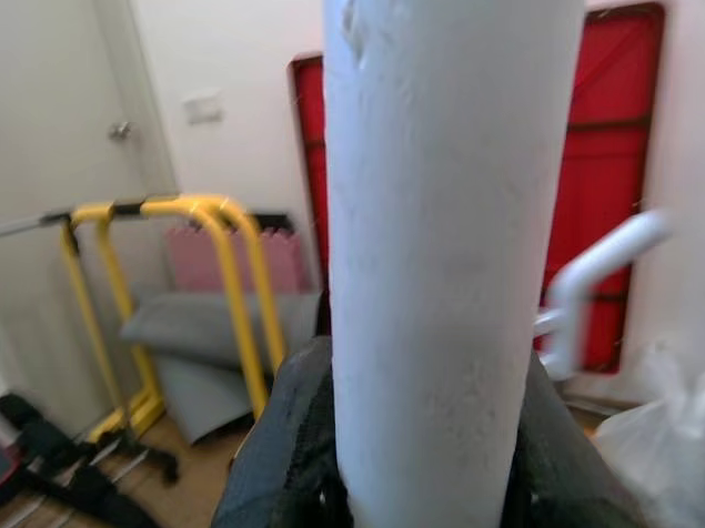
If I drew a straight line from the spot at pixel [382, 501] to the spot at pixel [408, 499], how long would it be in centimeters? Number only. 0.4
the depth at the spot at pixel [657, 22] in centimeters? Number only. 90.3
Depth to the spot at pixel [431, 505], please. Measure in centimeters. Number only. 6.3
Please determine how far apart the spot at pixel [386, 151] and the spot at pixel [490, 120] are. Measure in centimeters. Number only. 1.2
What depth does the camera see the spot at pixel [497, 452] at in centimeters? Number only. 6.5
